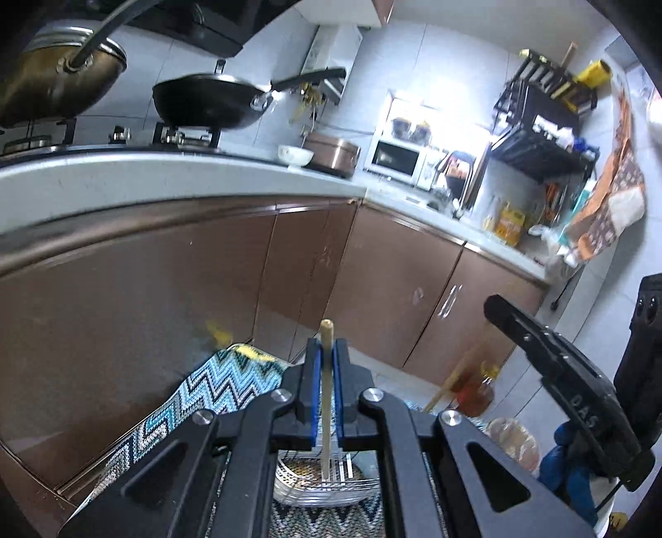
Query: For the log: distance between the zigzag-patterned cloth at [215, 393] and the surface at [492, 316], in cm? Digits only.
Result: 39.7
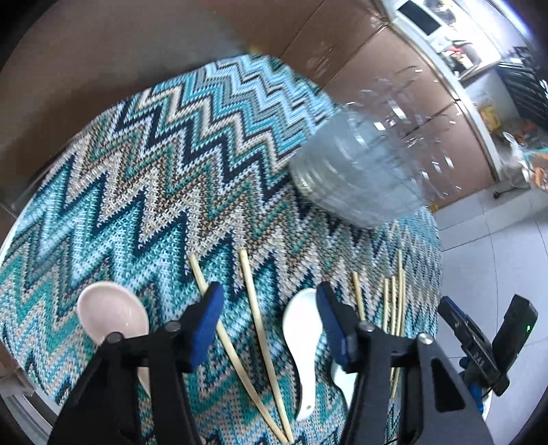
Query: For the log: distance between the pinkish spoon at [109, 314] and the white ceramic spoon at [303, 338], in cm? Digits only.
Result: 14.6
